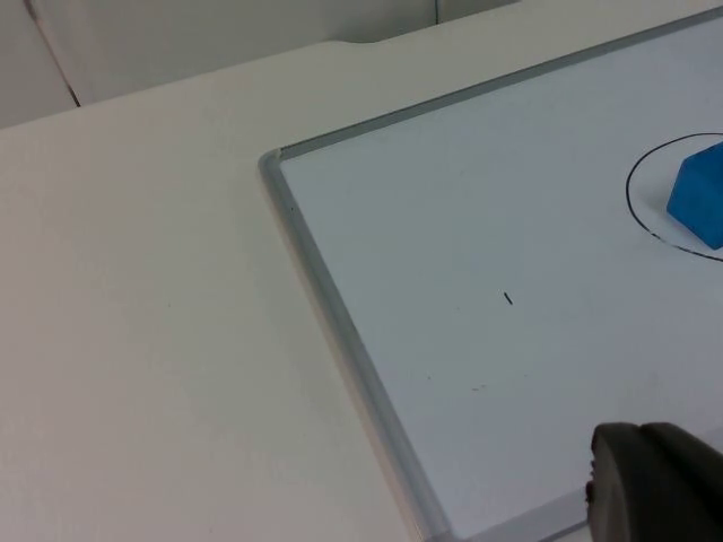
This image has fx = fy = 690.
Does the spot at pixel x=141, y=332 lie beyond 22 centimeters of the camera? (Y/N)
Y.
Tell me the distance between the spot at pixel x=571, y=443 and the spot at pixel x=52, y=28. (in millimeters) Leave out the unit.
584
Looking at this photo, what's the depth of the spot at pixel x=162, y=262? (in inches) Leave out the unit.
21.4
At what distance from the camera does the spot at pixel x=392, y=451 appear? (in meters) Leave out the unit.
0.418
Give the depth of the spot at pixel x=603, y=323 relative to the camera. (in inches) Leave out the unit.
18.1
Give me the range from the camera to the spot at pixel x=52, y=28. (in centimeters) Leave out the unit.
65.4
